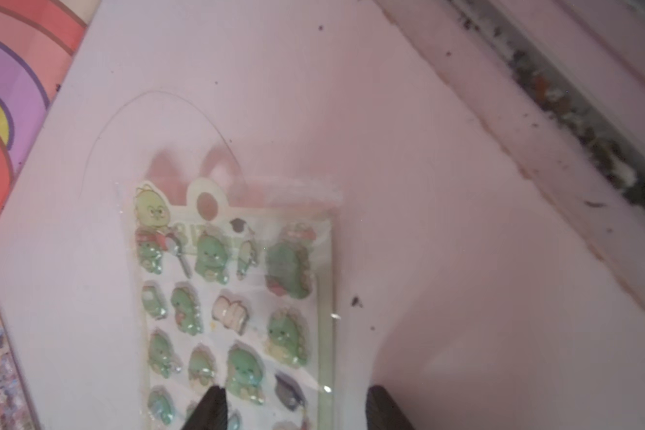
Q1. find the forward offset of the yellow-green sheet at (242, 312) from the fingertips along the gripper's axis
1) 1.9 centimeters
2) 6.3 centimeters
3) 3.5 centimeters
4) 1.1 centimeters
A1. 3

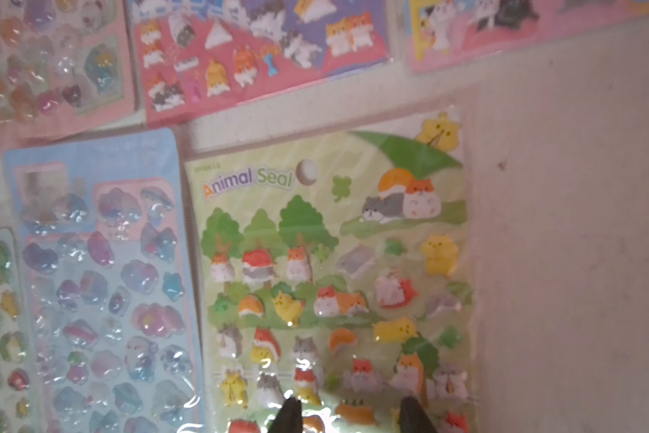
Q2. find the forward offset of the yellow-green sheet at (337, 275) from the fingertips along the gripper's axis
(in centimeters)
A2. 2.6 centimeters.

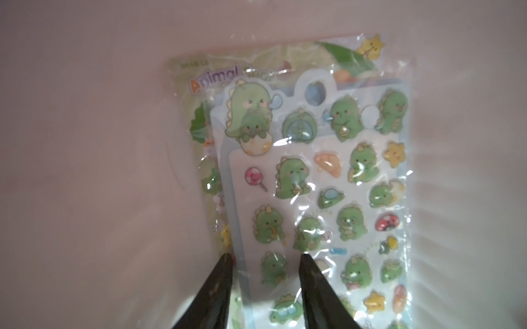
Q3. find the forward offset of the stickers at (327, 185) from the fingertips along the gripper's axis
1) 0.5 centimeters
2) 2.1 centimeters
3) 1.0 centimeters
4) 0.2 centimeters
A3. 2

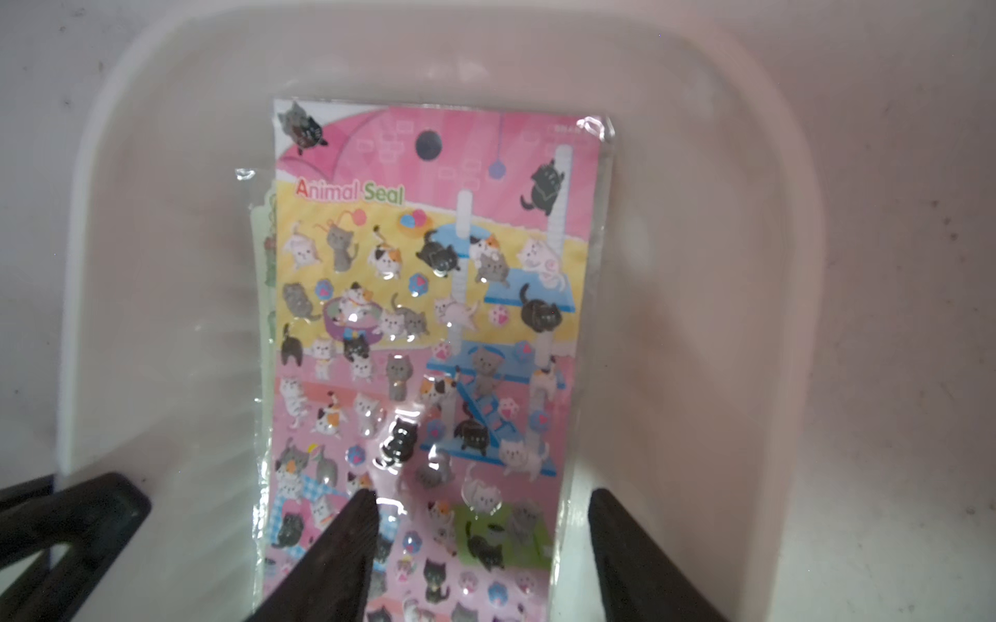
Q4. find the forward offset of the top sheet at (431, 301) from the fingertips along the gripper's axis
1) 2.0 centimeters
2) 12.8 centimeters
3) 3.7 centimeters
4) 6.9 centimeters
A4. 3

